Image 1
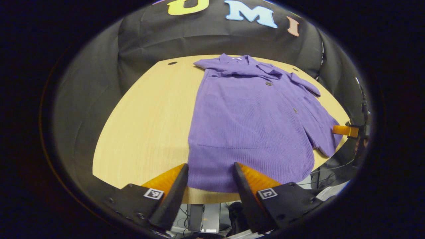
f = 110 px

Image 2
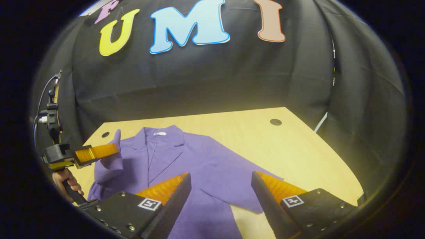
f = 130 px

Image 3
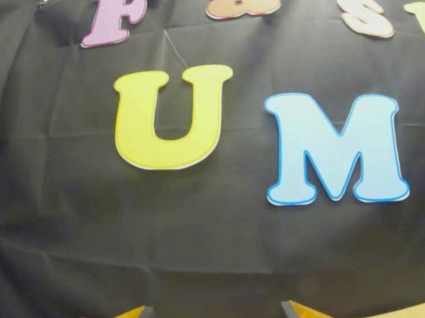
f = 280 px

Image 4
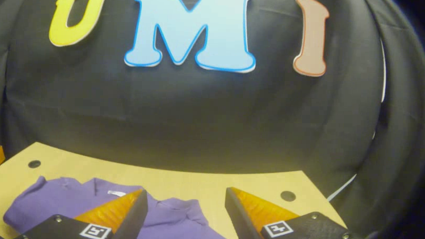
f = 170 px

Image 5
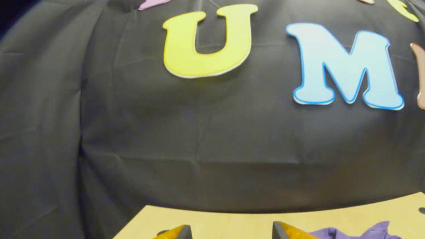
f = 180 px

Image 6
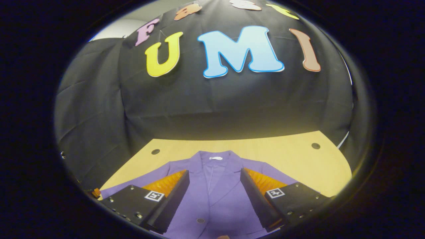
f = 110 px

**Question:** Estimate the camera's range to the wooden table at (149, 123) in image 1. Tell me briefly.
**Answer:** It's about 0.227 metres away.

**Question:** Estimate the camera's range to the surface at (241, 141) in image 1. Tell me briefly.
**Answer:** Looks like 0.184 metres.

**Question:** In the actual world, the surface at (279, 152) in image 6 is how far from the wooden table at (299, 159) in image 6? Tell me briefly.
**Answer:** It's about 0.100 metres.

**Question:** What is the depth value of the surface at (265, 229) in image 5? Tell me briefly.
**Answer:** Estimated at 0.362 metres.

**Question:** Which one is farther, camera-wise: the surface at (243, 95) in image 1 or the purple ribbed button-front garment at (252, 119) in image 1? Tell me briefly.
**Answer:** It's the surface at (243, 95) in image 1.

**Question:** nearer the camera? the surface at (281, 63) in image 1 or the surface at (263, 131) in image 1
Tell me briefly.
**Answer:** The surface at (263, 131) in image 1, I think.

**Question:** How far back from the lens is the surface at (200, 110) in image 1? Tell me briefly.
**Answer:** 0.242 metres.

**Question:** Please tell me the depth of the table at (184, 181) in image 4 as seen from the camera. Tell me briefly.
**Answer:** The camera is 0.455 metres from the table at (184, 181) in image 4.

